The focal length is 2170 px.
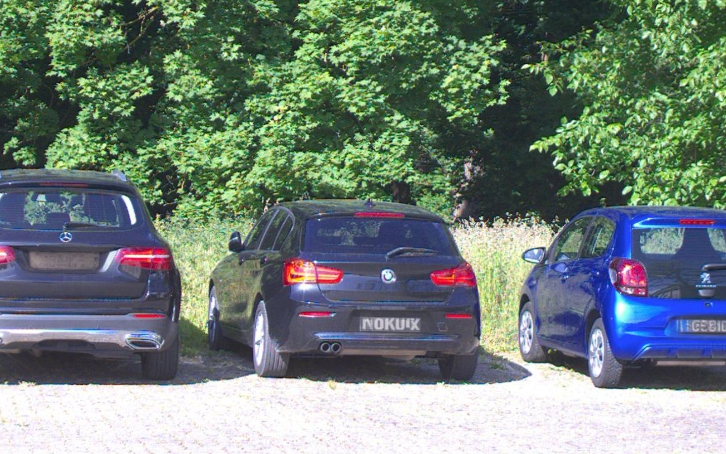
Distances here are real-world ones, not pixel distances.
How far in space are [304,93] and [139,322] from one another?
14.1m

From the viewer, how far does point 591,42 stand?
122ft

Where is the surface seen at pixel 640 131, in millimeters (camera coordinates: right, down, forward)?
(3862, -1322, 30411)

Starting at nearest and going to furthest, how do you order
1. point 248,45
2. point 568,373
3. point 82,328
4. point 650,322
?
point 82,328
point 650,322
point 568,373
point 248,45

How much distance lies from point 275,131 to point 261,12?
1.72 metres

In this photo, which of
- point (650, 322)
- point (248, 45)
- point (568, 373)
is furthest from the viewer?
point (248, 45)

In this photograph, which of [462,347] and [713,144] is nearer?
[462,347]

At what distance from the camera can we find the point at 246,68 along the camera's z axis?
30.5 m

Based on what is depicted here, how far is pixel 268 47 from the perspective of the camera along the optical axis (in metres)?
34.5

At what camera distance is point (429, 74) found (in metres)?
29.5

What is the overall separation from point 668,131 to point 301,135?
5269 mm

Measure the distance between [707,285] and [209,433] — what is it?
17.2 feet

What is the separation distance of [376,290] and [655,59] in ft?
48.2

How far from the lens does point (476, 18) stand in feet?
104

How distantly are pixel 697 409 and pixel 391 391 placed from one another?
7.52 feet

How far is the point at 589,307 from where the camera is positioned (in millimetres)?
18331

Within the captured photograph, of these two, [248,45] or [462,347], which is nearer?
[462,347]

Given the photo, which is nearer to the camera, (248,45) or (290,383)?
(290,383)

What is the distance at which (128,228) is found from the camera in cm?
1594

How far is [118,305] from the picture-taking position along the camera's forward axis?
52.5 feet

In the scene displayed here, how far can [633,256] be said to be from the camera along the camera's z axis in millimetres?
17558

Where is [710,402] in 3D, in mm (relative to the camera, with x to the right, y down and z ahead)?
(2659, 1335, 16770)

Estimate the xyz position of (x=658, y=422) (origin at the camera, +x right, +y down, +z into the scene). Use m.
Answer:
(2.06, 1.36, 15.26)
